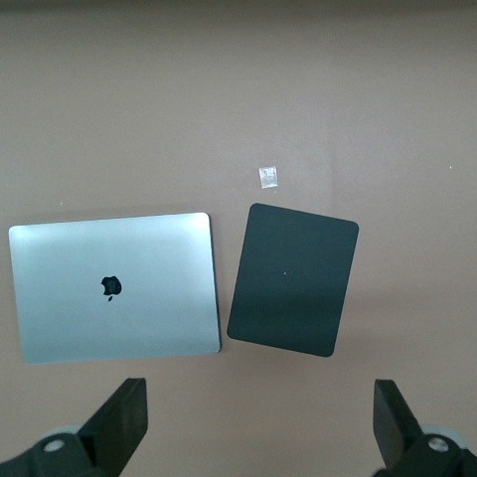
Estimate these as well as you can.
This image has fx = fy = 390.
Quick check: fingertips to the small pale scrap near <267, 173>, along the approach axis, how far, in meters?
About 0.411 m
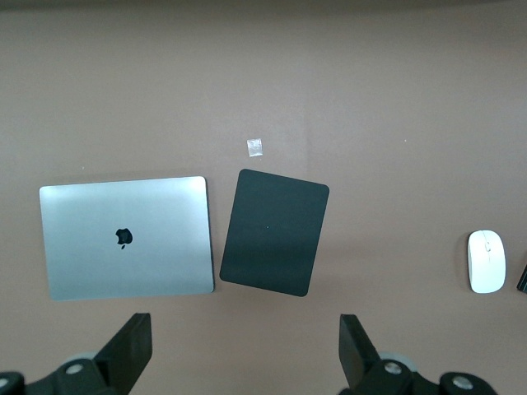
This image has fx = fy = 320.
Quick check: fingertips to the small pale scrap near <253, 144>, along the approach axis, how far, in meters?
About 0.411 m
